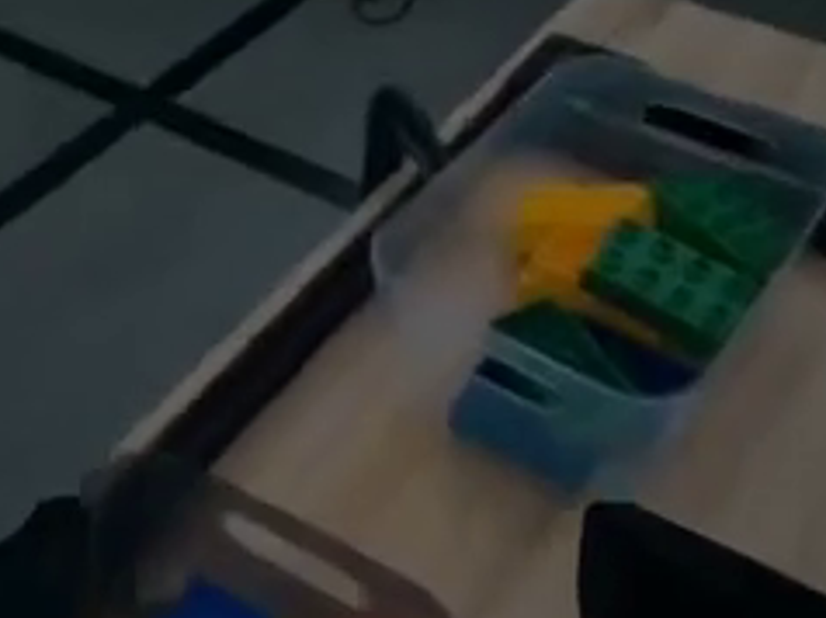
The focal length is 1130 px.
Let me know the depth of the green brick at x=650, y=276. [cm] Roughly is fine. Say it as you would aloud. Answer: Forty-six centimetres.
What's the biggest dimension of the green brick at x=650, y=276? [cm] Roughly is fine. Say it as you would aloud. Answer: Six centimetres.
